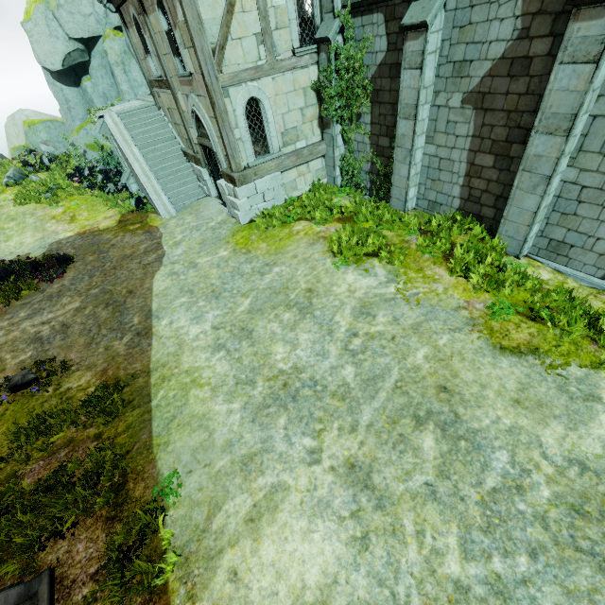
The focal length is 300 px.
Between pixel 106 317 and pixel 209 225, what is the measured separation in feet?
17.6

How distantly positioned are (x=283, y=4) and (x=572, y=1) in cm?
767

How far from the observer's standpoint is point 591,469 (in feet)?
13.5

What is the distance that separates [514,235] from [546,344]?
3.21 metres

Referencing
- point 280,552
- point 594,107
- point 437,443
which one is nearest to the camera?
point 280,552

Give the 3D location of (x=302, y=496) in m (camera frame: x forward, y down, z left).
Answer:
(4.55, 2.92, 0.01)

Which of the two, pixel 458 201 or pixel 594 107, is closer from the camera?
pixel 594 107

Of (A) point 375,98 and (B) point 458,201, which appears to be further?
(A) point 375,98

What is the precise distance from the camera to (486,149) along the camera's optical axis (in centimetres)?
771

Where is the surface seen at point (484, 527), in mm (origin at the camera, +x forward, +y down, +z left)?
(3848, 2856, -2315)

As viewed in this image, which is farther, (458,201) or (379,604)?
(458,201)

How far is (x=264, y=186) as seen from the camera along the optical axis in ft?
36.8

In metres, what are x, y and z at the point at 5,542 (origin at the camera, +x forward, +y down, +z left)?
(4.77, 3.78, 4.69)

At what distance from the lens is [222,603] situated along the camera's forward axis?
12.7ft

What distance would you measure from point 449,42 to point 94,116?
16.8 m

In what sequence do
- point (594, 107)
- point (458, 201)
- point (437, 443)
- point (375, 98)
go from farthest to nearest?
point (375, 98), point (458, 201), point (594, 107), point (437, 443)

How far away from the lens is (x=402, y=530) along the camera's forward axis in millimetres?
3957

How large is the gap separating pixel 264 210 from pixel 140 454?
8.88 m

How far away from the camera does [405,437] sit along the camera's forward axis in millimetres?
4840

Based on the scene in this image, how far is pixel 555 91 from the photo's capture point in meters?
5.82

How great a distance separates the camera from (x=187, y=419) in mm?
6062

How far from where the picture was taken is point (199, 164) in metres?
13.5

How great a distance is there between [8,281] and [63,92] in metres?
16.2
